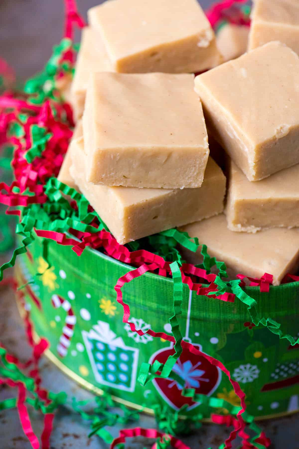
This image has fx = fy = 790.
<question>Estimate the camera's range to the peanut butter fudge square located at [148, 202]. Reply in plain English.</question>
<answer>I'd say 26.0 centimetres.</answer>
